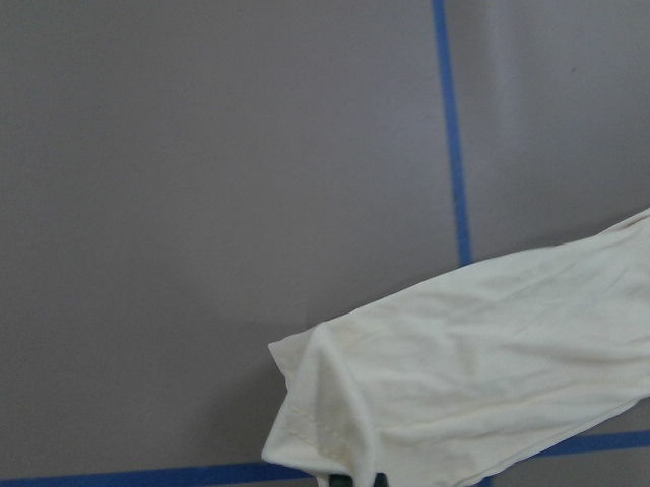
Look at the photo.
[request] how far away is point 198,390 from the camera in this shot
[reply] 10.2 in
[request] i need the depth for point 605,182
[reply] 14.7 in
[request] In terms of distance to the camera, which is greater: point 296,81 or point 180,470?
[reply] point 296,81
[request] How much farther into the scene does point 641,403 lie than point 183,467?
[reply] 3.0 in
